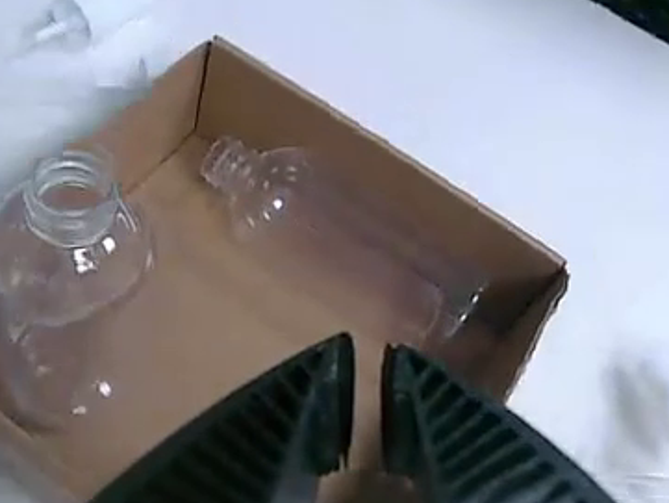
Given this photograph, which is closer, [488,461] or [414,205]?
[488,461]

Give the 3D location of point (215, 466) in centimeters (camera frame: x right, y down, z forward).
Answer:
(-1.4, 2.6, 10.2)

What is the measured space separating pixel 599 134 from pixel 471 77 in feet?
0.238

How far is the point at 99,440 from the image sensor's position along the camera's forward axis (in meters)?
0.286

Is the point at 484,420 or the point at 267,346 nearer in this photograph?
the point at 484,420

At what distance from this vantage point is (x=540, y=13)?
18.50 inches

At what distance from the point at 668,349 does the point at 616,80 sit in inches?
6.52

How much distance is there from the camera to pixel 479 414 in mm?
113

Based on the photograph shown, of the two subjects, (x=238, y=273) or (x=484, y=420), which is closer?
(x=484, y=420)

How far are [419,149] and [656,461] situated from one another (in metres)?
0.170

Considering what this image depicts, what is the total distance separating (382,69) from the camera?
41.9 centimetres

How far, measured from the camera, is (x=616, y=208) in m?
0.400

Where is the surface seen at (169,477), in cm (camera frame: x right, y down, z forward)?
(-1.9, 2.6, 10.0)

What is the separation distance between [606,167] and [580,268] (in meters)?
0.069

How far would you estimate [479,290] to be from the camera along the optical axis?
13.24 inches

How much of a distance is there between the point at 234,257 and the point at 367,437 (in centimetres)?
8.9

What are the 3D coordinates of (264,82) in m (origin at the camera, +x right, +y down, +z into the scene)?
(-0.027, -0.064, 0.318)

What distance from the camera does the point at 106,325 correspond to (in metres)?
0.305

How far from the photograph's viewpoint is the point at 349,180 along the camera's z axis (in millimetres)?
332

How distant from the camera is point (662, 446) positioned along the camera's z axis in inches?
13.04

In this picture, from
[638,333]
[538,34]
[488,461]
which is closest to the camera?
[488,461]

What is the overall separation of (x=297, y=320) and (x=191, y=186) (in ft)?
0.231

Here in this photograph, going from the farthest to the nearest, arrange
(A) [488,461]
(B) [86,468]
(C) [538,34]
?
(C) [538,34]
(B) [86,468]
(A) [488,461]
